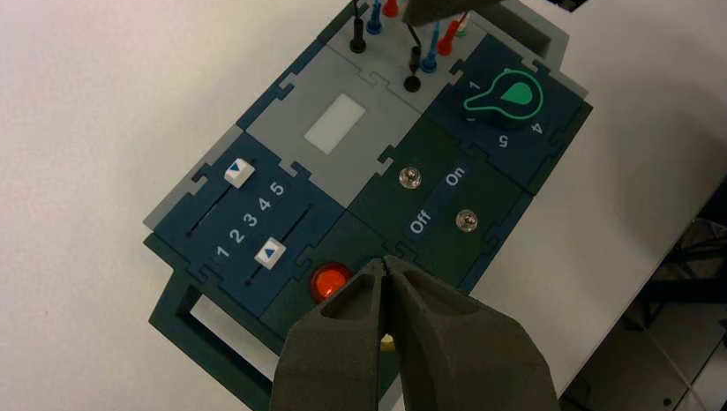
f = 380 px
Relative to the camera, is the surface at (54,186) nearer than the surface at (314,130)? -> No
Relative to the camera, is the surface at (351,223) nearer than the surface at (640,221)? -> Yes
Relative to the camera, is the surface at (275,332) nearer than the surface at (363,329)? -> No
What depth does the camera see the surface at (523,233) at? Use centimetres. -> 35.8cm
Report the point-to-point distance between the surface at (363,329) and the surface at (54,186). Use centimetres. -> 39.8cm
